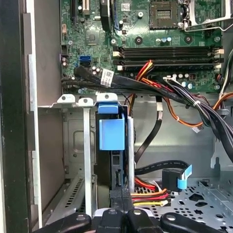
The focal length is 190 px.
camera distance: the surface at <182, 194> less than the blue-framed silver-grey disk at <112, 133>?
No.
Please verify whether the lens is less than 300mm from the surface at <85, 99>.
Yes.
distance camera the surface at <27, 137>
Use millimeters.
Approx. 149mm.
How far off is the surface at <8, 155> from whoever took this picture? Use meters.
Approx. 0.145m.
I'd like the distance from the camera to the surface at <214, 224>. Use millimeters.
Approx. 211mm.
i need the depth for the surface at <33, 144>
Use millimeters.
Approx. 151mm.
